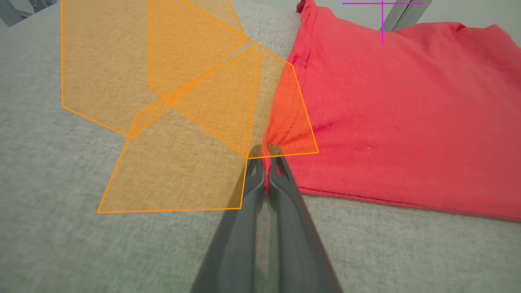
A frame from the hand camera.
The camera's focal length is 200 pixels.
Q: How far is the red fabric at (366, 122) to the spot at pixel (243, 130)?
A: about 7.7 cm
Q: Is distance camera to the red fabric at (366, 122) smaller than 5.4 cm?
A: no
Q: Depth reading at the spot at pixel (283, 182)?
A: about 8.0 cm
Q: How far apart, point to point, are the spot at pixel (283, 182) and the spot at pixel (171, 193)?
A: about 5.1 cm
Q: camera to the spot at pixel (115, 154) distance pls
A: about 9.7 cm
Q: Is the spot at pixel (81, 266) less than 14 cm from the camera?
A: yes
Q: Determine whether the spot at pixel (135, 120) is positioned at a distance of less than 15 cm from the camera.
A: yes
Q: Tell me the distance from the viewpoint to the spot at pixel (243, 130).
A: about 11.3 cm
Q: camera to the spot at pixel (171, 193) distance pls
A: about 9.0 cm
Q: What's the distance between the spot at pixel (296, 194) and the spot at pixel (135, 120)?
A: about 9.7 cm
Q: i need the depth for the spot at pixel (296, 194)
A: about 7.5 cm
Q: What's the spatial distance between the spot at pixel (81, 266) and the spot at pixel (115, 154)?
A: about 4.9 cm
